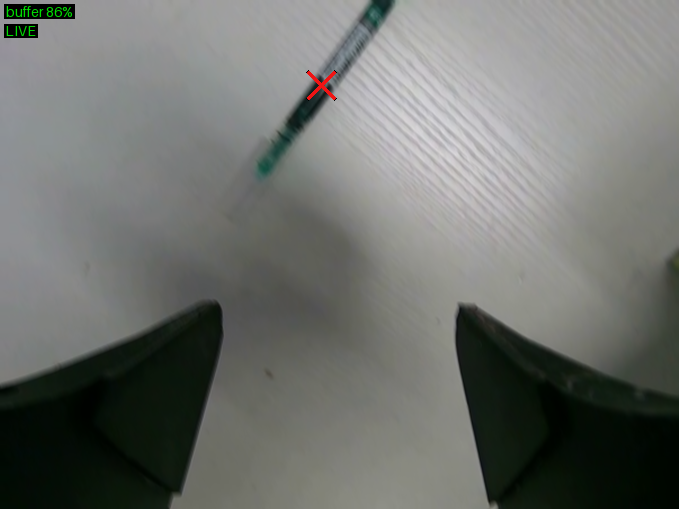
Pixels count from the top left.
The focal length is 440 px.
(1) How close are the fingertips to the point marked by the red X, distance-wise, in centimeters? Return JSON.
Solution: {"answer_cm": 12.0}
